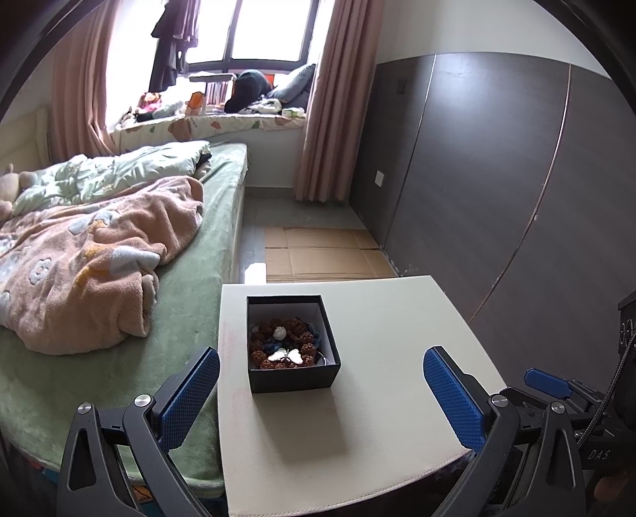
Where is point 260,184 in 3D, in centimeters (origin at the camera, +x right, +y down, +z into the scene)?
(-45.4, -70.2, 174.6)

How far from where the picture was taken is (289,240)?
4.565ft

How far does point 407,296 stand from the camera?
46.2 cm

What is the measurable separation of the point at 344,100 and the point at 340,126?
7.50 inches

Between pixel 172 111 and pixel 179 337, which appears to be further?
pixel 172 111

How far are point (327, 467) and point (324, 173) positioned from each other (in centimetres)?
169.8

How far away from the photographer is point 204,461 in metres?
0.190

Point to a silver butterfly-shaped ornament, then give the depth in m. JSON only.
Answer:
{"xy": [289, 354], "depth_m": 0.291}

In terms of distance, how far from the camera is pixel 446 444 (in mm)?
234

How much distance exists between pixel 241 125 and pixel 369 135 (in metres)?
0.897

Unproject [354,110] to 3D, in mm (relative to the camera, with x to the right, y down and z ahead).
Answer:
(234, -1128, 1381)

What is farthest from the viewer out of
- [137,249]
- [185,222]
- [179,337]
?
[185,222]

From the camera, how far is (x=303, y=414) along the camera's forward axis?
0.261m

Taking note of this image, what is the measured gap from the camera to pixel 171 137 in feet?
4.216

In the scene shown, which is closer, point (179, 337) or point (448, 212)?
point (179, 337)

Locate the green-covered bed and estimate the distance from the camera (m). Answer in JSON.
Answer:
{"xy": [191, 318], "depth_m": 0.341}

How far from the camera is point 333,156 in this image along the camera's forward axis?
1556 mm

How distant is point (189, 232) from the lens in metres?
0.487

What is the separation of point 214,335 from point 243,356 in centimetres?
6.3
